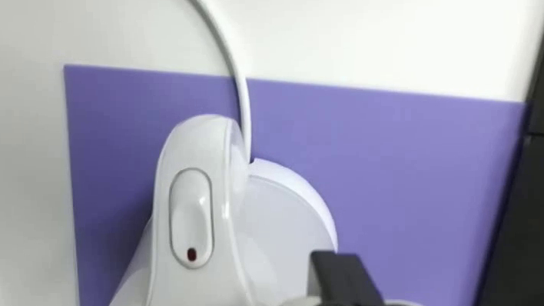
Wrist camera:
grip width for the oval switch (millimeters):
17
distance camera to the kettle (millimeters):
223
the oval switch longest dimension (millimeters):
39
